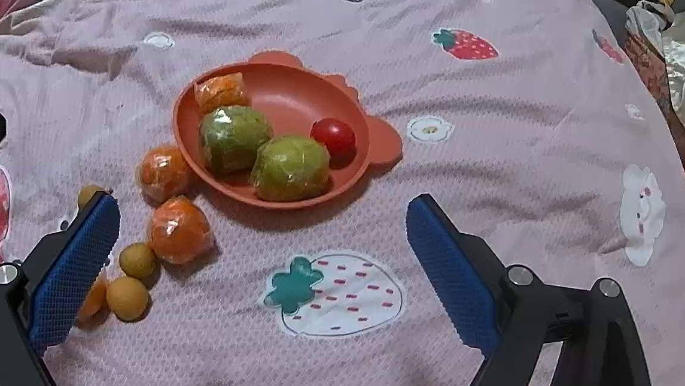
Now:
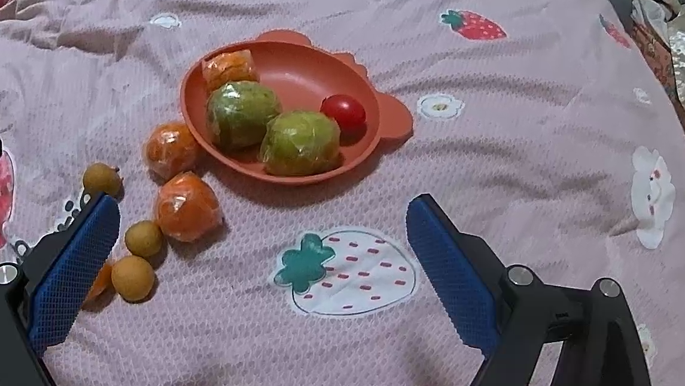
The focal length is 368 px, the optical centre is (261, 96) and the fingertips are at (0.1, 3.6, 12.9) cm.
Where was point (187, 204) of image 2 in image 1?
[179, 228]
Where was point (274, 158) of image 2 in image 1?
[264, 183]
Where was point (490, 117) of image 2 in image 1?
[480, 139]
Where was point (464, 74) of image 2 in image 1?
[455, 95]
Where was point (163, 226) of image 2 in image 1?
[156, 248]
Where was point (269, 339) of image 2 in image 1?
[259, 358]
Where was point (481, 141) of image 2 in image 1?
[470, 164]
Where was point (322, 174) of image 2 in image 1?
[312, 199]
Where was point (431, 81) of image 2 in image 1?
[421, 103]
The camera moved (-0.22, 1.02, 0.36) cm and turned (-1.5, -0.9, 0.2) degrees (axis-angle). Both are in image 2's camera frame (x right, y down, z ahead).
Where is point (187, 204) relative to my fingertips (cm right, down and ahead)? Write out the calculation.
Same point in image 1: (179, 228)
Lens distortion: too large to triangulate
Depth by eye ≈ 19.1 cm
Right of the camera ≈ -4.1 cm
Down from the camera ≈ 5.8 cm
From the fingertips = (right, down, depth) − fingertips = (-4.1, 5.8, 19.1) − (0.1, 3.6, 12.9) = (-4.2, 2.2, 6.2) cm
Would closing now pinch that exact spot? no
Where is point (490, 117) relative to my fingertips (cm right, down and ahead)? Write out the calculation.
Same point in image 1: (480, 139)
Lens distortion: too large to triangulate
Depth by eye ≈ 23.4 cm
Right of the camera ≈ 17.0 cm
Down from the camera ≈ 1.5 cm
From the fingertips = (right, down, depth) − fingertips = (17.0, 1.5, 23.4) − (0.1, 3.6, 12.9) = (16.9, -2.1, 10.5) cm
Would closing now pinch that exact spot? no
